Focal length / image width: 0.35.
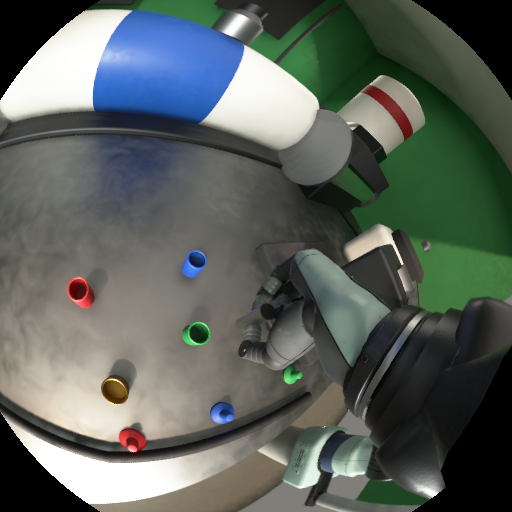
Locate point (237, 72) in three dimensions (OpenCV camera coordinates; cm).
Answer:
(-6.2, -61.8, 38.0)

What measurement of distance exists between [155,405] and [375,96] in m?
1.787

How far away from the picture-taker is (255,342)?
0.448ft

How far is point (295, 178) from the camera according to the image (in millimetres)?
818

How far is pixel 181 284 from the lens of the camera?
333 millimetres

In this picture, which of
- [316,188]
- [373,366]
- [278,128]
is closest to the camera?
[373,366]

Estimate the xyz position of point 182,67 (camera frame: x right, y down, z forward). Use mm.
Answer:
(-219, -561, 291)

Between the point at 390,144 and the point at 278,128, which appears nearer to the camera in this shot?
the point at 278,128

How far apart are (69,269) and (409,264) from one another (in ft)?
3.682

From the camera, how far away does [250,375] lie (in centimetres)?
31.9

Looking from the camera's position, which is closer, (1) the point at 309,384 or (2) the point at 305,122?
(1) the point at 309,384

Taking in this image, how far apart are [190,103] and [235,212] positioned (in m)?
0.436

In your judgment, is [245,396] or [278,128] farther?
[278,128]

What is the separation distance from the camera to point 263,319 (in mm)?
150

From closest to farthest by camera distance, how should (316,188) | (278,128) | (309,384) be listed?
(309,384)
(278,128)
(316,188)

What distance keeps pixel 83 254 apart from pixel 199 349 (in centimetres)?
28.8

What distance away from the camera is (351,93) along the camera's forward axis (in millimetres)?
1709

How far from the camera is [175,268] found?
1.116ft

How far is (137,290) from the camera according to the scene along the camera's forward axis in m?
0.275

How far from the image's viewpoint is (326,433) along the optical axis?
0.312 m

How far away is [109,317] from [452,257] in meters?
2.664

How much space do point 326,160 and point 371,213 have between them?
174.5 cm

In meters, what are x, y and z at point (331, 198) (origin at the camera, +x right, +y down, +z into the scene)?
(0.441, -0.336, 0.955)
